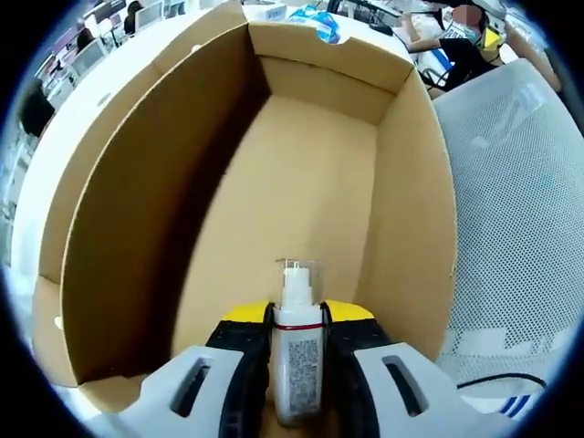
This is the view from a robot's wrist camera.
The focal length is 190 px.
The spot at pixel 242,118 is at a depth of 165 mm.
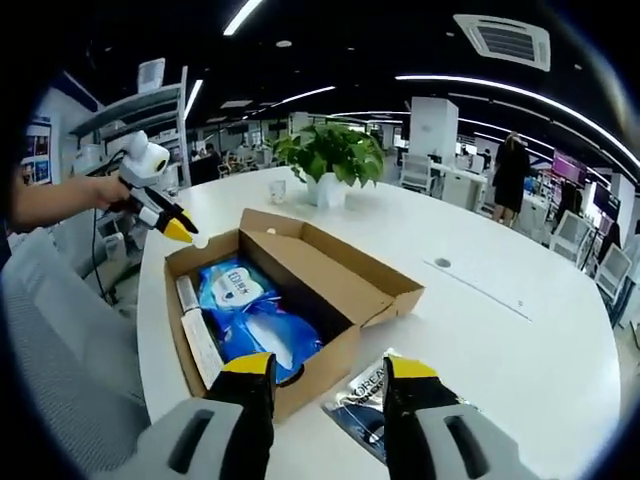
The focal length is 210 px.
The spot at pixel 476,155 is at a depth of 3896 mm.
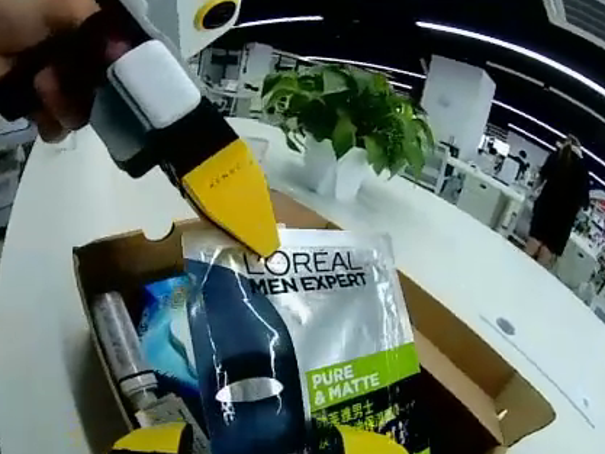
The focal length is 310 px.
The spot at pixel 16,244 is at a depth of 297 mm.
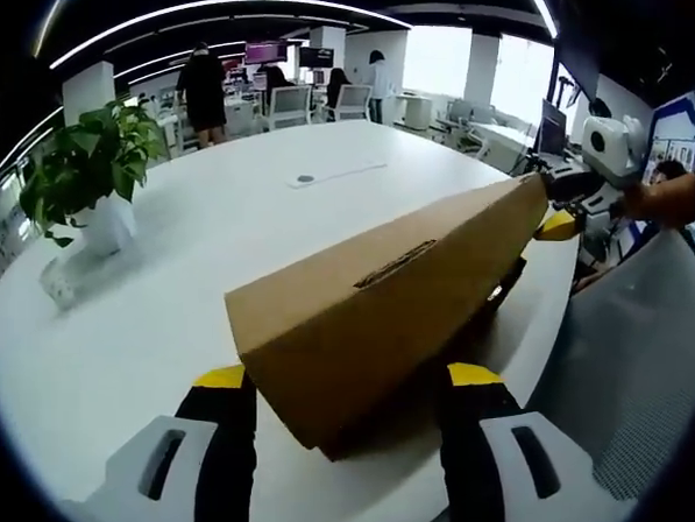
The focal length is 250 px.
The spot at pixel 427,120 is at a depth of 4338 mm.
